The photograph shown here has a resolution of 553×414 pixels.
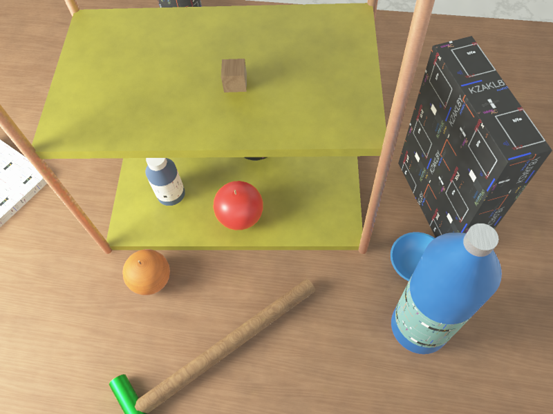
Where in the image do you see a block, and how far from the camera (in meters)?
(233, 75), 0.623 meters

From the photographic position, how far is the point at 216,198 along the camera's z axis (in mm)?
818

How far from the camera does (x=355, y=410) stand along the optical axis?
722 millimetres

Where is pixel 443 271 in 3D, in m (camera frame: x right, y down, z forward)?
(0.182, 0.070, 0.550)

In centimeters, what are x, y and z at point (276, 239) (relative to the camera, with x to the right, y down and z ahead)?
(-0.1, 5.5, 84.4)

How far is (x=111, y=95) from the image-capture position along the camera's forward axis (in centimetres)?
65.5

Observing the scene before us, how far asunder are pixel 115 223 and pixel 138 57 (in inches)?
12.26

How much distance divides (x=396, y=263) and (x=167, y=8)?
1.719ft

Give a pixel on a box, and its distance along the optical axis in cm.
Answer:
[468,141], 65.8 cm

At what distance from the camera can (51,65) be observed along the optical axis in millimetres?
1088

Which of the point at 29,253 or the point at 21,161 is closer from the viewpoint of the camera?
the point at 29,253

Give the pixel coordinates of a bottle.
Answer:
[447,288]

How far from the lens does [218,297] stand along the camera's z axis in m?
0.815

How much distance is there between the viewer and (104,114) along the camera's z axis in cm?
63.9

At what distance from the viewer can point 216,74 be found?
2.180ft

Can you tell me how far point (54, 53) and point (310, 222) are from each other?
700 mm

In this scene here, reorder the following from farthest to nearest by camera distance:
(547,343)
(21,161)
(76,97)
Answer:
(21,161), (547,343), (76,97)

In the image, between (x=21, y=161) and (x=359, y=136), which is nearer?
(x=359, y=136)

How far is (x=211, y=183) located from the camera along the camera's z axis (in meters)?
0.904

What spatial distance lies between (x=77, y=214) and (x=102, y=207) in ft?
0.551
